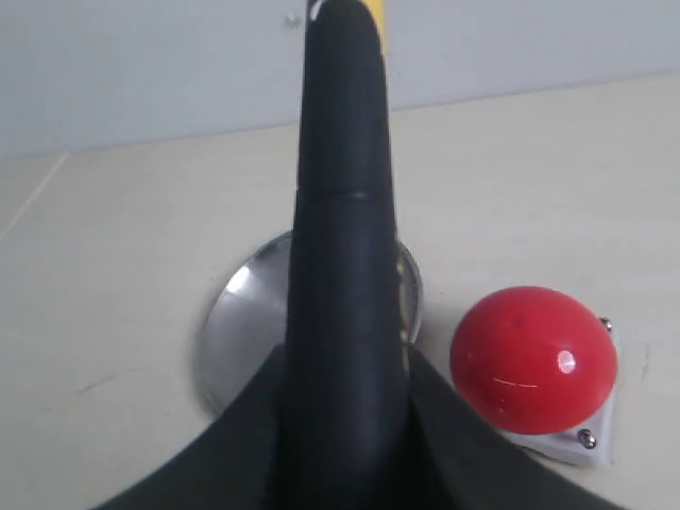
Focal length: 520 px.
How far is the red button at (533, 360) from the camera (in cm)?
29.0
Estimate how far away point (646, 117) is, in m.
0.447
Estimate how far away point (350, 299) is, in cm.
8.6
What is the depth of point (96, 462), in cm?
45.0
